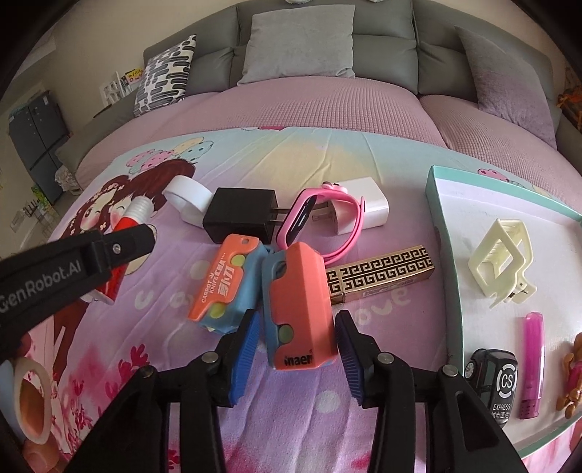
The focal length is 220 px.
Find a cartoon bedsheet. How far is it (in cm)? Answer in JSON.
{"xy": [302, 155], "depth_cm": 23.8}
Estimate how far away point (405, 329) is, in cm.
12.1
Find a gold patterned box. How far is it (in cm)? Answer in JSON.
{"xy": [352, 281], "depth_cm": 13.2}
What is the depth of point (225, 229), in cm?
16.3
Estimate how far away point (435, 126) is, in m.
0.34
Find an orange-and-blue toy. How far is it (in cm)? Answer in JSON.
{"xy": [231, 286], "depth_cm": 13.6}
